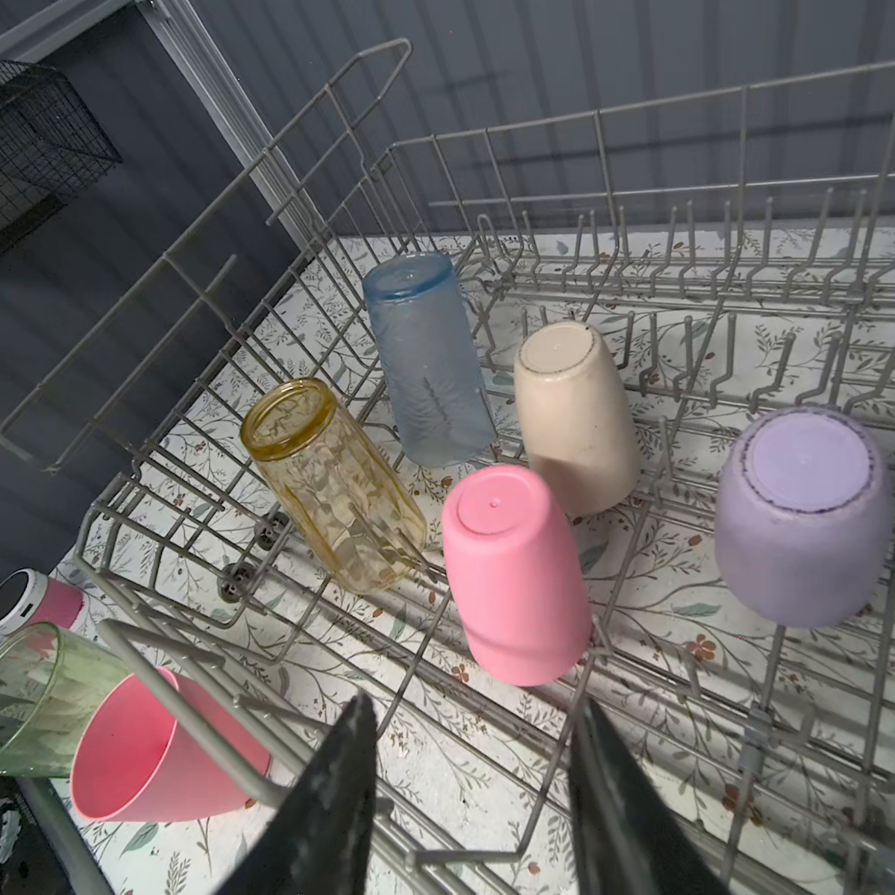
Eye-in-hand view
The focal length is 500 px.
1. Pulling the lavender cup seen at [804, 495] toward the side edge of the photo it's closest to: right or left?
right
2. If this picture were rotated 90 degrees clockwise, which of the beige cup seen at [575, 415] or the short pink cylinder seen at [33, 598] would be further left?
the short pink cylinder
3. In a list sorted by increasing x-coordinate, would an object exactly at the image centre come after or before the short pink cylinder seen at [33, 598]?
after
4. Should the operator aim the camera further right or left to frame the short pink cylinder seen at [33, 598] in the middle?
left
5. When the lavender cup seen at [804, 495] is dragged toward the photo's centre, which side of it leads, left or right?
left
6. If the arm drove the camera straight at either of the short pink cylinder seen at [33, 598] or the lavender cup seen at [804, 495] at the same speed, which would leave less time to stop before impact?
the lavender cup
